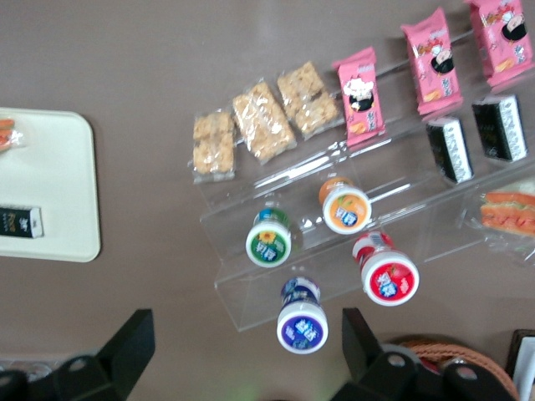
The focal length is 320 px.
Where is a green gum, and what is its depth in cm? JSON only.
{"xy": [267, 238], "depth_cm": 38.7}
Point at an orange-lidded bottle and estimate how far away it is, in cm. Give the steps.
Pixel: (344, 206)
Edge pixels: (325, 223), (359, 190)
Size in pixels = sqrt((359 - 325)^2 + (223 - 190)^2) = 47 px
Real size ≈ 5.5 cm
Depth = focal length * real size / size in pixels = 320 * 5.5 / 47 = 37.4 cm
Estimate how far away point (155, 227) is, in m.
0.57
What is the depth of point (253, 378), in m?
0.64
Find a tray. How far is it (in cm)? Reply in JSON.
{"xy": [58, 185], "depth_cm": 56.4}
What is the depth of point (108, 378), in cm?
9.5
